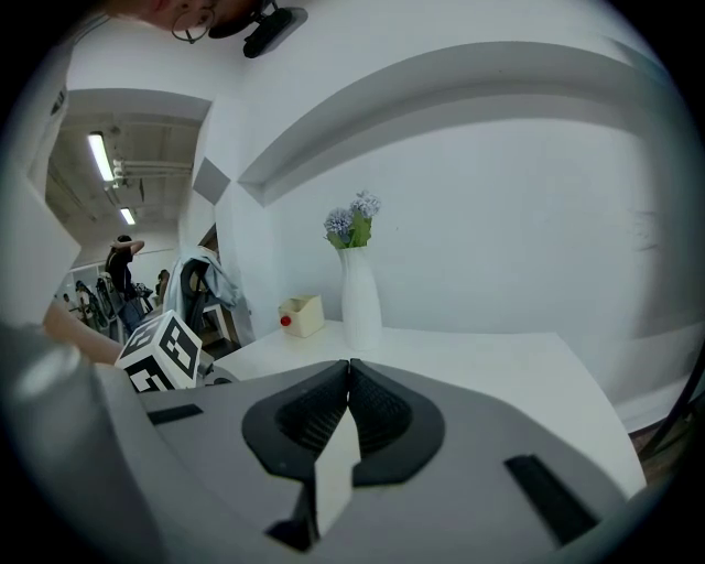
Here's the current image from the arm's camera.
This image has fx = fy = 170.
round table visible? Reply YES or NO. NO
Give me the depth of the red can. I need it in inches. I can't answer that: there isn't a red can in the photo.
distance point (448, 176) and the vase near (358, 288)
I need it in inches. 16.5in
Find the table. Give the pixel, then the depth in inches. (495, 351), 10.6in
